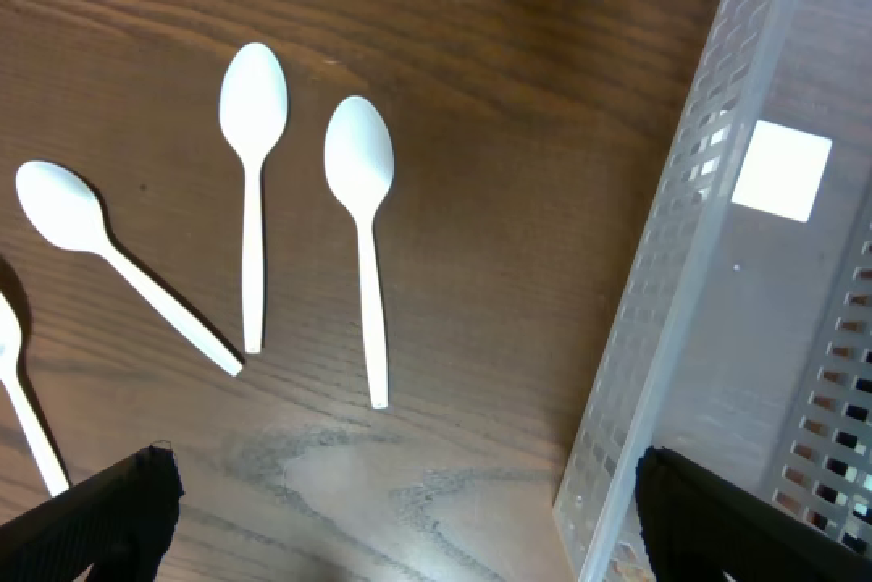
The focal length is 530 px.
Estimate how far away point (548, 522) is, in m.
0.29
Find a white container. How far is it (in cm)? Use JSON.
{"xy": [754, 377], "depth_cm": 28.0}
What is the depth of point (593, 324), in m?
0.28
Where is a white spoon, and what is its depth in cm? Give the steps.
Location: (255, 102)
Edges: (253, 44), (253, 353)
Size in the image = 353 − 44 = 309 px
Actual size ≈ 16.8 cm
Depth = focal length × actual size / size in the image = 530 × 16.8 / 309 = 28.8 cm
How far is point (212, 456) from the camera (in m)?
0.29
